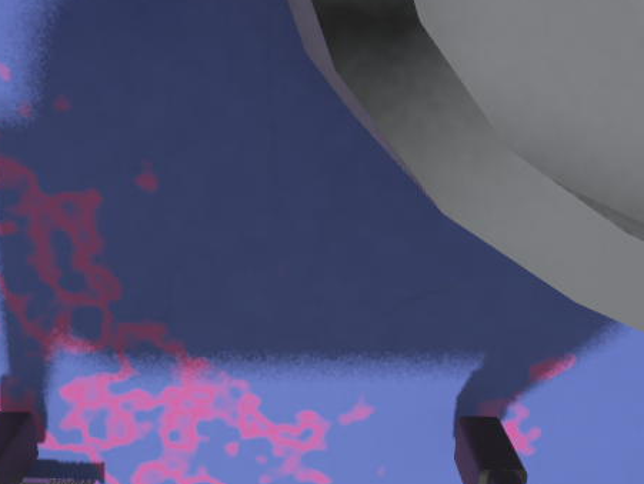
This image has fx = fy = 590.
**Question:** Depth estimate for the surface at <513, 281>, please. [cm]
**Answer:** 12.1 centimeters

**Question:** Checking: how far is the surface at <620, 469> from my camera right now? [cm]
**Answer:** 13.8 centimeters

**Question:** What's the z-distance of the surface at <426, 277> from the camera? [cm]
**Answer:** 12.0 centimeters

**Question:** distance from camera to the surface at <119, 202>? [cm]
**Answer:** 11.1 centimeters

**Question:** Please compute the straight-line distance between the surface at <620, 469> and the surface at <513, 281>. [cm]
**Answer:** 5.4 centimeters

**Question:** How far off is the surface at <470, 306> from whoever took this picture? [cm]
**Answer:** 12.2 centimeters

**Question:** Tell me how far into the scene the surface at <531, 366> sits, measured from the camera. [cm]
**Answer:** 12.8 centimeters

